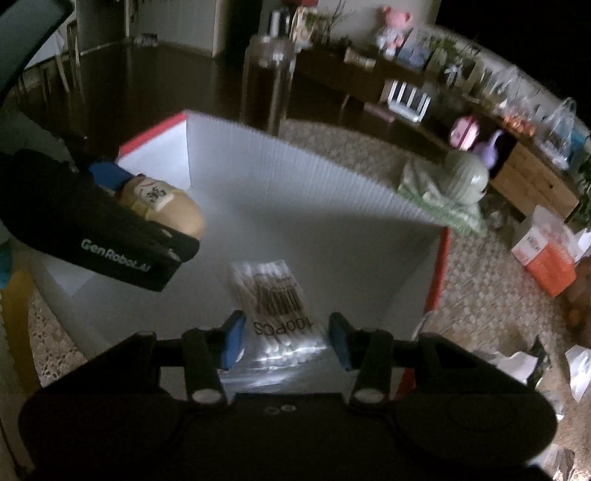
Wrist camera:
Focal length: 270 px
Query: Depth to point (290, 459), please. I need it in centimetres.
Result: 3.9 cm
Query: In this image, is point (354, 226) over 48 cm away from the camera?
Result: Nope
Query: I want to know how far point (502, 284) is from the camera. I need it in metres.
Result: 0.314 m
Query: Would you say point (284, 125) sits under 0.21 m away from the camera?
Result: Nope
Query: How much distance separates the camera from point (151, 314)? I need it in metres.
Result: 0.224 m
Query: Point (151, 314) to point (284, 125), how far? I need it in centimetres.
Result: 30.9 cm
